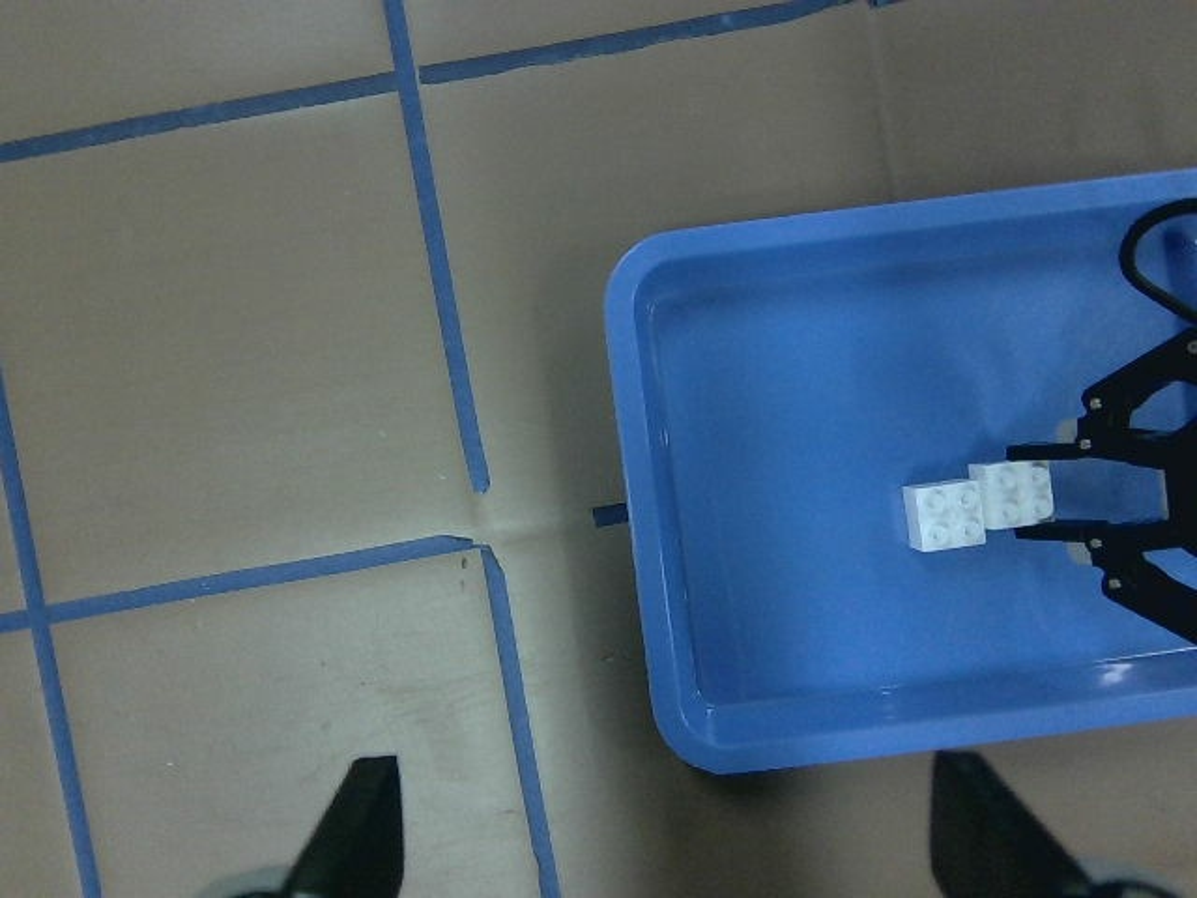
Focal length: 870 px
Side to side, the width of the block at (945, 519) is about 3.5 cm.
